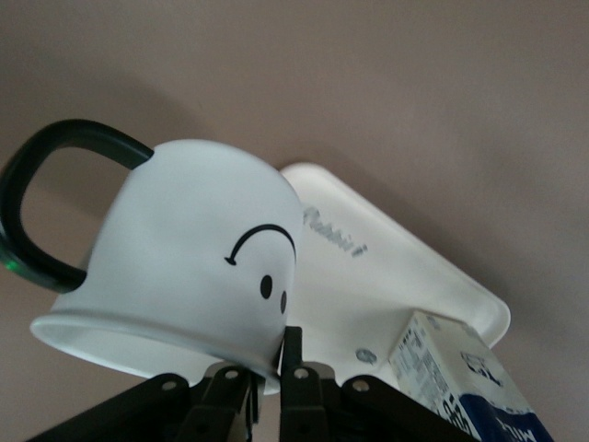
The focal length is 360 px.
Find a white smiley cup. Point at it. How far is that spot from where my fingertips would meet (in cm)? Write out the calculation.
Where the fingertips would meet: pixel (275, 359), depth: about 16.4 cm
White smiley cup: pixel (185, 287), depth: about 10.8 cm
Ahead = object depth - fingertip depth = 10.8 - 16.4 = -5.6 cm
Right of the fingertips: about -2.4 cm
Down from the fingertips: about -4.3 cm
Distance = sqrt(ahead^2 + right^2 + down^2) = sqrt((-5.6)^2 + (-2.4)^2 + (-4.3)^2) = 7.5 cm
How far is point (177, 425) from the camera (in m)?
0.11
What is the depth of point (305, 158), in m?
0.32
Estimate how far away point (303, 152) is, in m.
0.32
